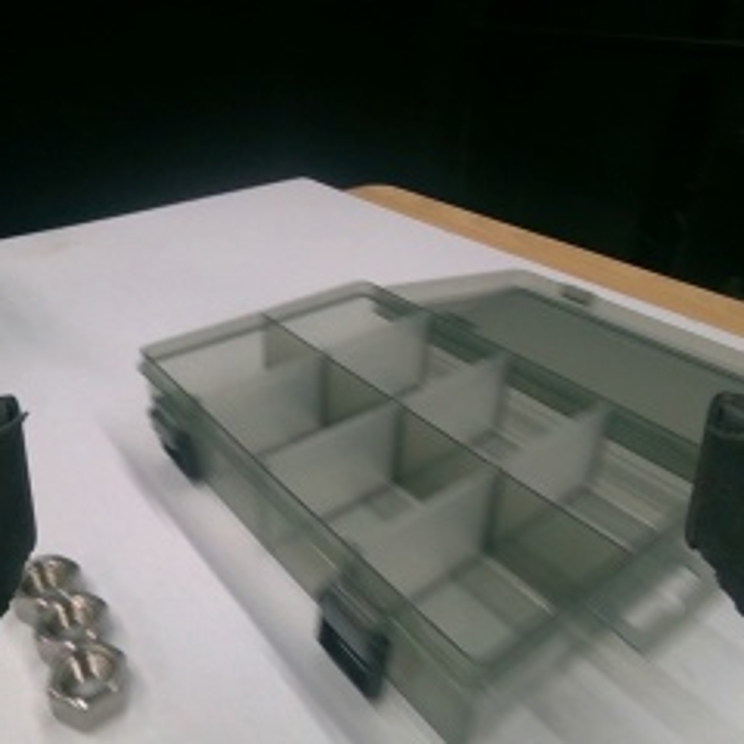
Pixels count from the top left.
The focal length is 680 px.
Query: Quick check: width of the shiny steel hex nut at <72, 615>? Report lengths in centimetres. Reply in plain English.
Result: The physical width of the shiny steel hex nut at <72, 615> comes out to 1.9cm.
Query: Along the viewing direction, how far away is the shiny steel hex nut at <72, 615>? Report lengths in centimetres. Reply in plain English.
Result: The shiny steel hex nut at <72, 615> has a depth from the camera of 21.5cm.
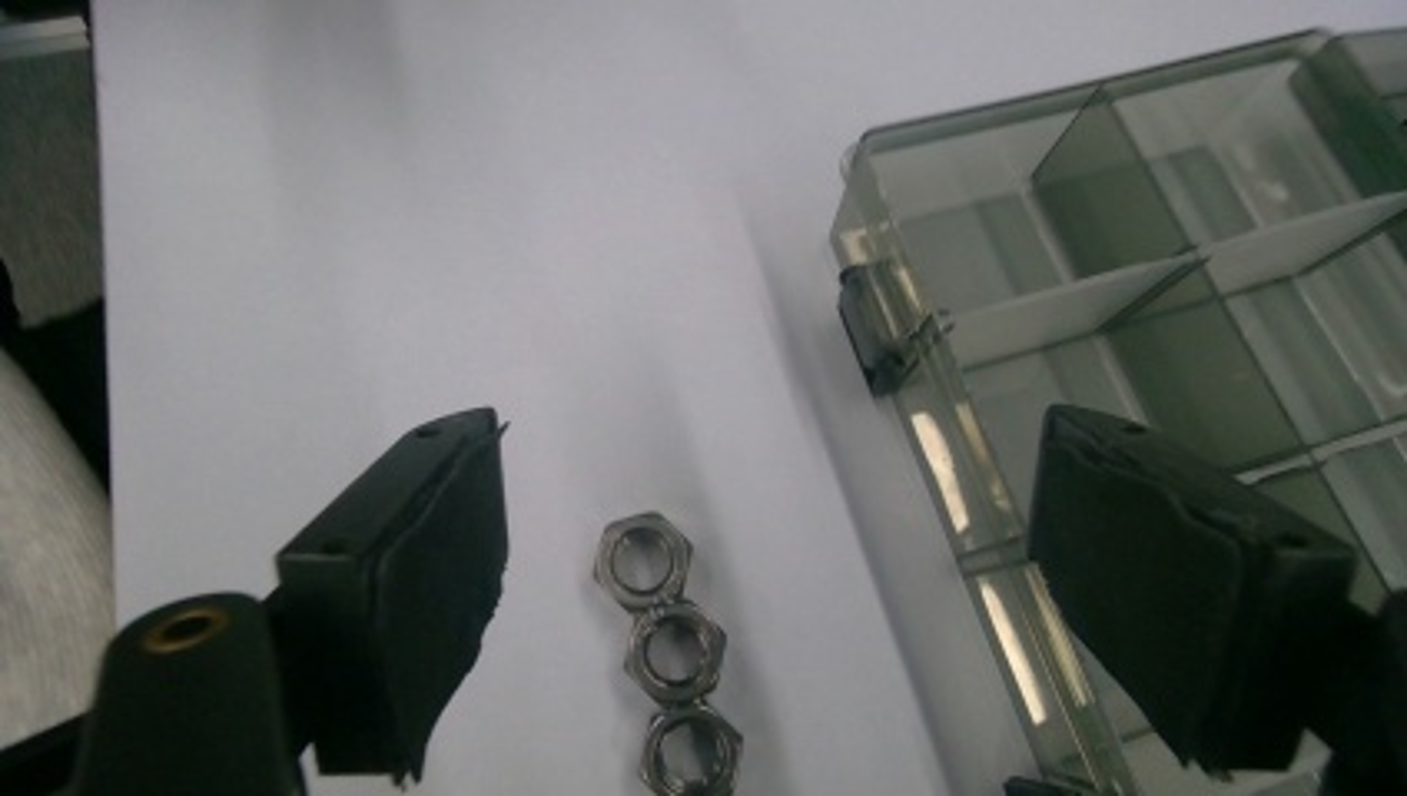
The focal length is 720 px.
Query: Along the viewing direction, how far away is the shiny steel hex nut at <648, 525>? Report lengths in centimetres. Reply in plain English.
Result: The shiny steel hex nut at <648, 525> has a depth from the camera of 16.7cm.
